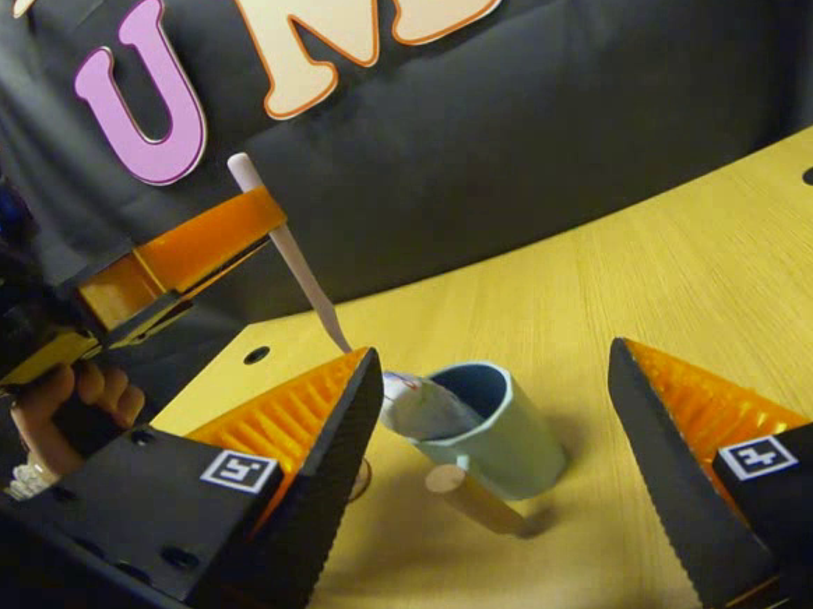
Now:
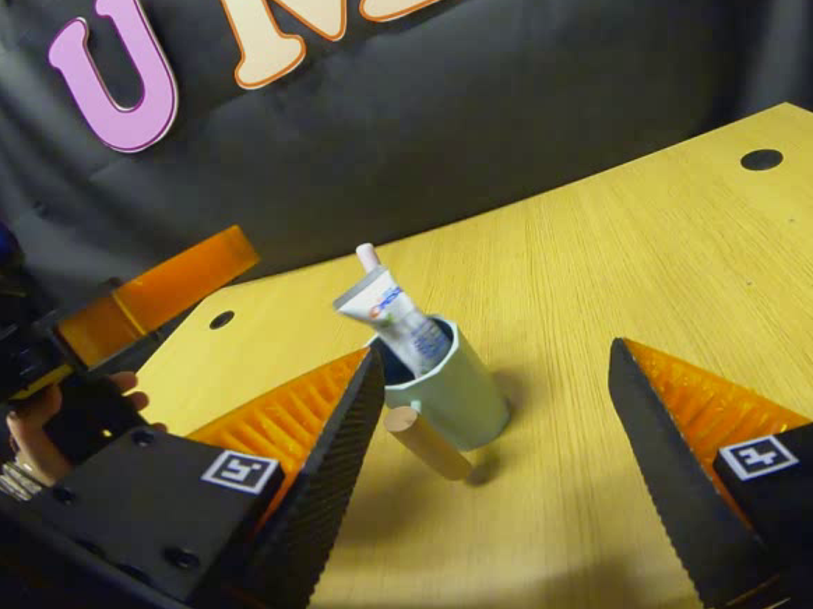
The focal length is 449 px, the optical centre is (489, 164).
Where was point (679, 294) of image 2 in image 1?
[751, 326]
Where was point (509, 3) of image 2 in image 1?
[549, 20]
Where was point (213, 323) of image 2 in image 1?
[247, 358]
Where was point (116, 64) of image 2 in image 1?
[143, 95]
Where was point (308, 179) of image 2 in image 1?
[345, 211]
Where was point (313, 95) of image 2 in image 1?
[348, 125]
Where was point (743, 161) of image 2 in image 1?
[805, 176]
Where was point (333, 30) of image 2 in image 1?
[365, 54]
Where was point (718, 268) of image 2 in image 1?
[792, 295]
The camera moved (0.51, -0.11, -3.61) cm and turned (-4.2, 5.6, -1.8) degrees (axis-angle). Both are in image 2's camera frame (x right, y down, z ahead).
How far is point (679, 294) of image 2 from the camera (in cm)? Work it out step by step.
Match in image 1: (751, 326)
Lens distortion: too large to triangulate
Depth by eye ~ 33.7 cm
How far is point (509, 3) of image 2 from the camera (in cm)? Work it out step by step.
Match in image 1: (549, 20)
Lens distortion: too large to triangulate
Depth by eye ~ 54.9 cm
